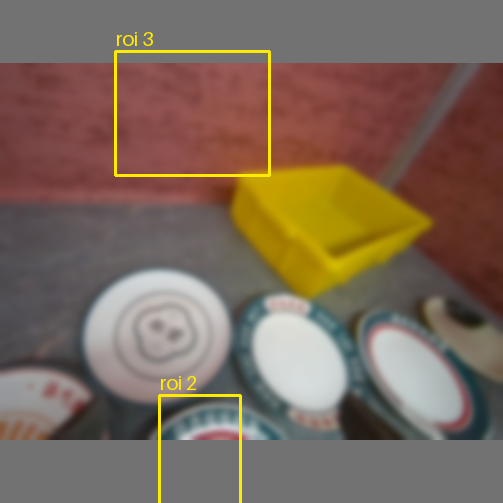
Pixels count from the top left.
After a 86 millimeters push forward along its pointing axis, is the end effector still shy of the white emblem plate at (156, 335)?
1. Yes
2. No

1

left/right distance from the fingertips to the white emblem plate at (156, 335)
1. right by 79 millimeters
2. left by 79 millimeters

2

